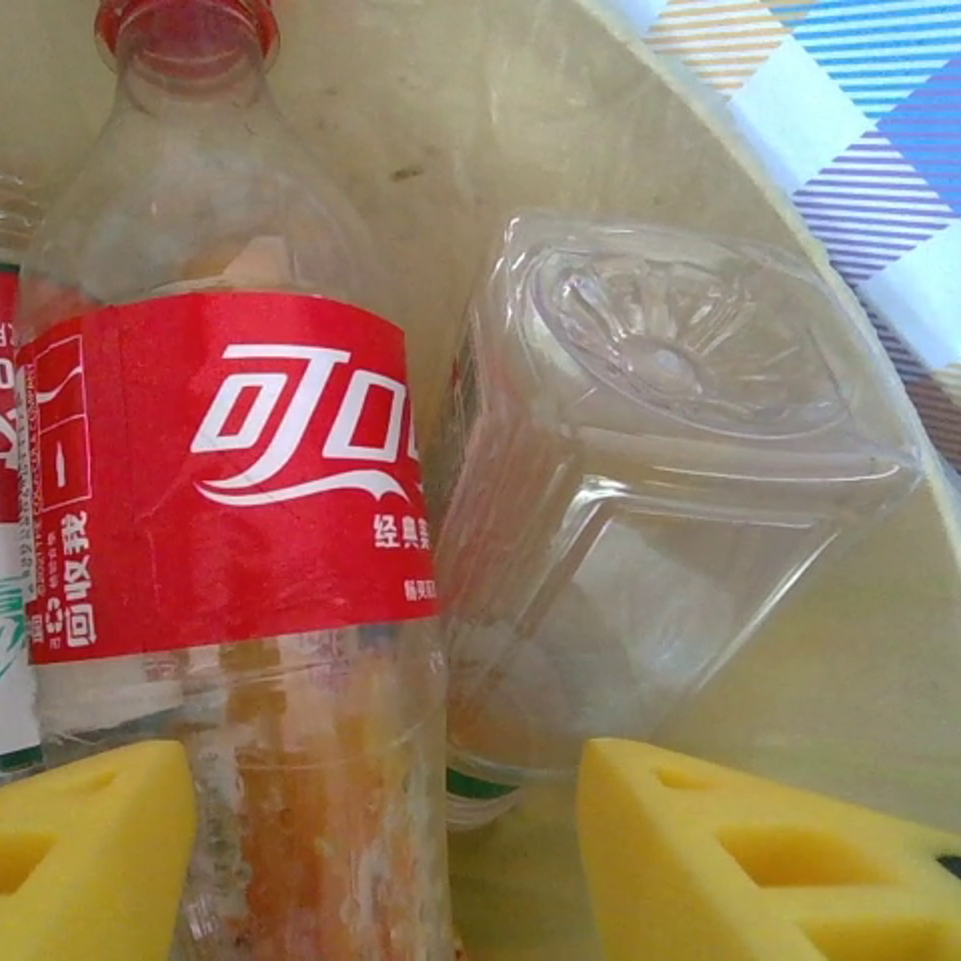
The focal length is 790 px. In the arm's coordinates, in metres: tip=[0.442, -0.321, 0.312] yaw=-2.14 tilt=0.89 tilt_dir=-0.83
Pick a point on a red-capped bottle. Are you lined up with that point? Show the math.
Red-capped bottle: pixel (225, 521)
Going straight down, the gripper lands at: (366, 782)
Offset right in the picture ≈ -0.021 m
Offset up in the picture ≈ 0.031 m
Picture right, in the arm's axes = (cos(yaw), sin(yaw)) = (cos(-2.14), sin(-2.14)) = (-0.539, -0.842)
Picture up, in the arm's axes = (-sin(yaw), cos(yaw)) = (0.842, -0.539)
Move = offset right × picture right + offset up × picture up = -0.021 × (-0.539, -0.842) + 0.031 × (0.842, -0.539) = (0.037, 0.001) m
Goal = tip + move = (0.442, -0.321) + (0.037, 0.001) = (0.479, -0.320) m
Length of the move = √(0.037² + 0.001²) = 0.037 m
Lined up (within 0.02 m)? 0.037 ≥ 0.02, so no
